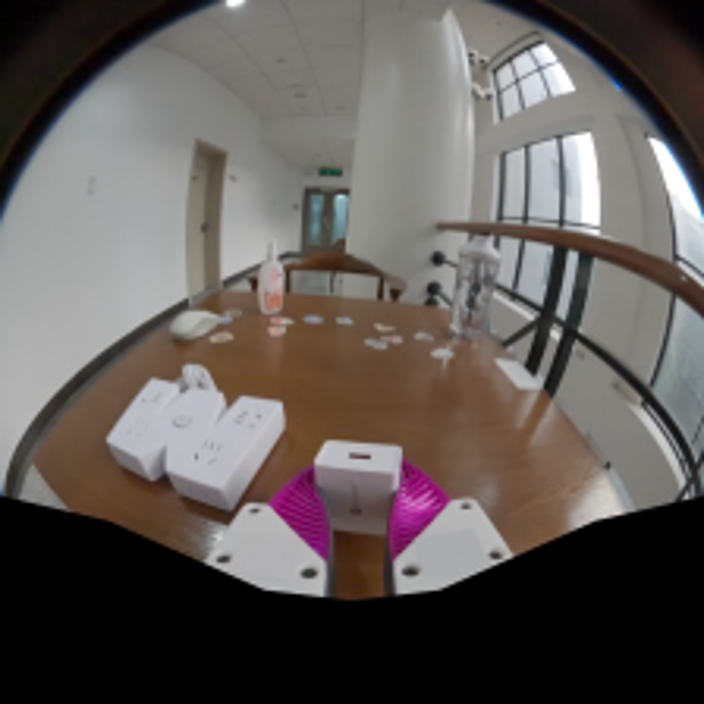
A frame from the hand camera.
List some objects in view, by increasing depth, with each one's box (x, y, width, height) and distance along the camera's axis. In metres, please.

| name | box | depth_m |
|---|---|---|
| white power strip | [393, 500, 119, 94] | 0.068 |
| white power strip | [204, 503, 123, 94] | 0.068 |
| white power strip | [167, 396, 119, 116] | 0.161 |
| white power strip | [107, 380, 119, 101] | 0.199 |
| white card | [497, 358, 47, 32] | 0.385 |
| white computer mouse | [170, 311, 50, 28] | 0.401 |
| clear plastic bottle | [449, 236, 51, 103] | 0.439 |
| white pink bottle | [258, 242, 25, 72] | 0.513 |
| brown wooden chair | [248, 248, 157, 54] | 1.192 |

